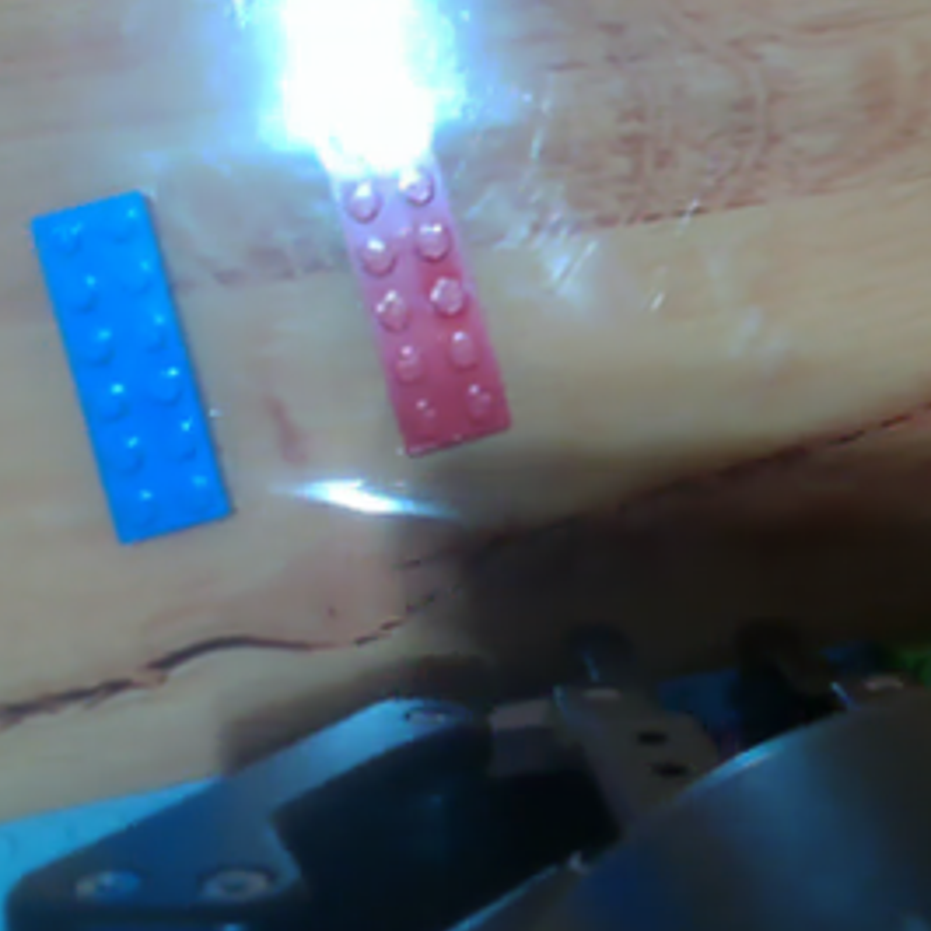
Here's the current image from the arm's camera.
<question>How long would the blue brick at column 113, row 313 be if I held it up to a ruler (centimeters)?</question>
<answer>4.8 cm</answer>
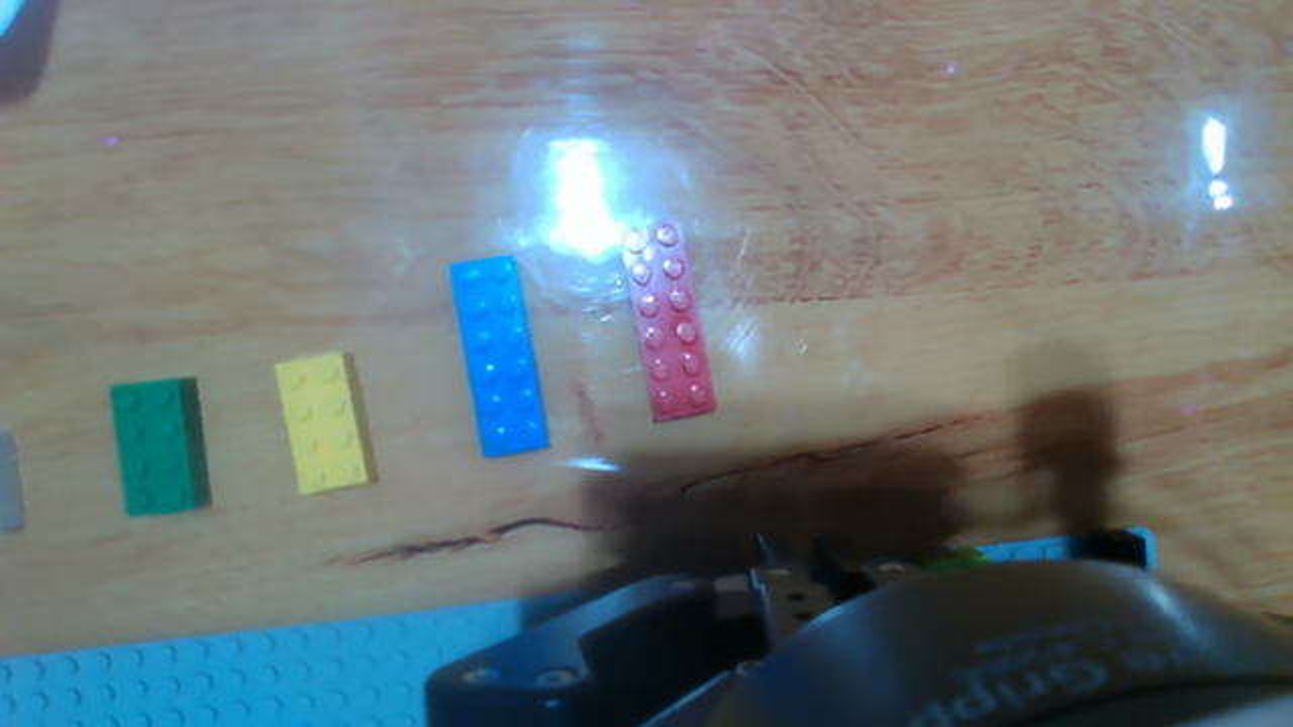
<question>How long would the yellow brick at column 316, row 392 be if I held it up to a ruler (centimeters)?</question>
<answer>3.2 cm</answer>
